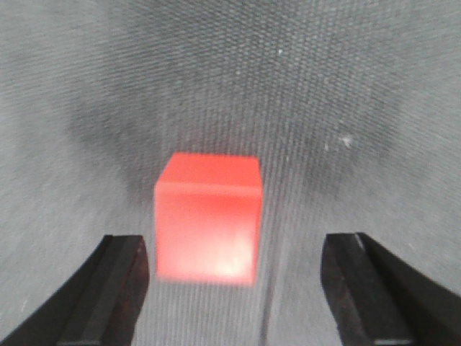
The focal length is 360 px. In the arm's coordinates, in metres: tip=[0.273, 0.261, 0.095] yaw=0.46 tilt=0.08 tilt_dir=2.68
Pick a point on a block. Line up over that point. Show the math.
Block: pixel (207, 220)
Where the gripper would land: (230, 250)
Gap right in the picture ≈ -0.008 m
Gap up in the picture ≈ 0.016 m
Picture right, in the arm's axes = (cos(yaw), sin(yaw)) = (cos(0.46), sin(0.46)) = (0.896, 0.444)
Picture up, in the arm's axes = (-sin(yaw), cos(yaw)) = (-0.444, 0.896)
Move = gap right × picture right + gap up × picture up = -0.008 × (0.896, 0.444) + 0.016 × (-0.444, 0.896) = (-0.014, 0.011) m
New position = tip + move = (0.273, 0.261) + (-0.014, 0.011) = (0.259, 0.272) m
Distance to move = √((-0.014)² + 0.011²) = 0.018 m
Lined up before the move (within 0.02 m)? 0.018 < 0.02, so yes
